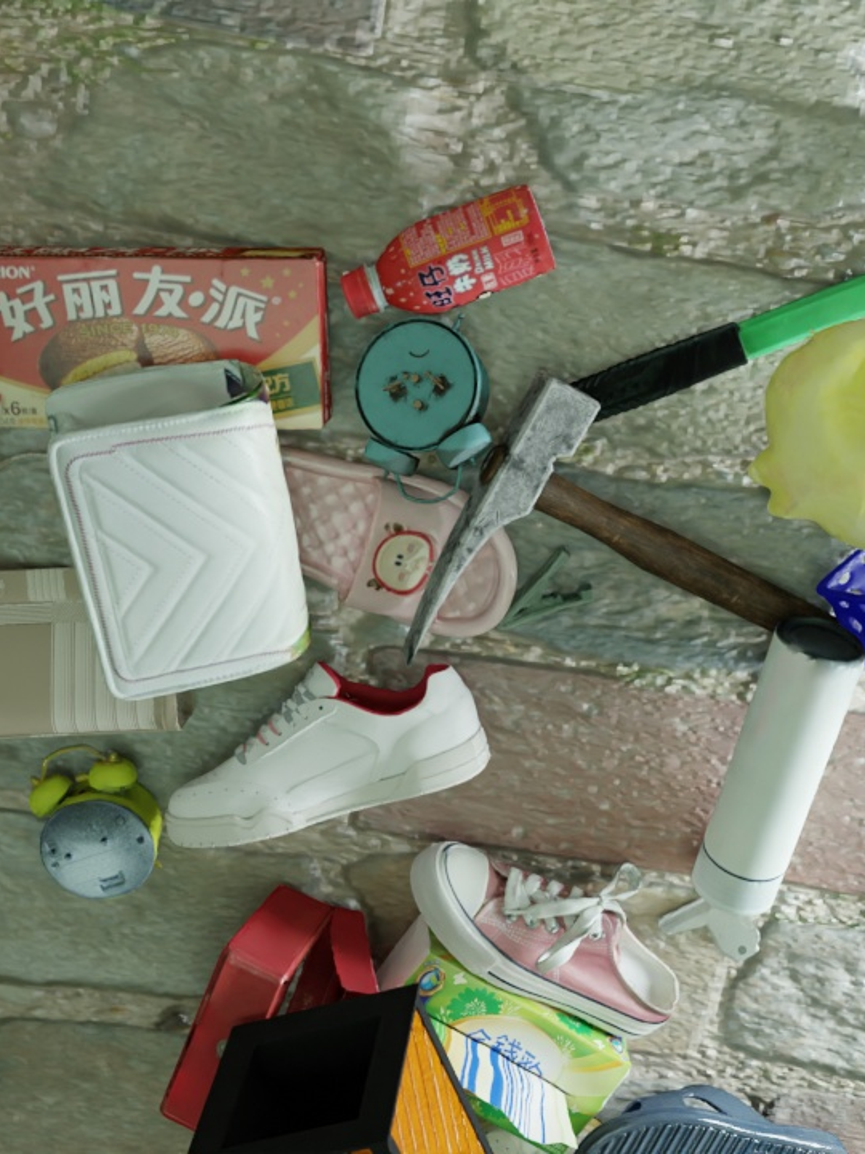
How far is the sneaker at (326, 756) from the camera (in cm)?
105.6
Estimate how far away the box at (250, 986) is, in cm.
109.7
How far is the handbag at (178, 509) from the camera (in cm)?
94.8
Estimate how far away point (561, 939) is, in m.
1.058
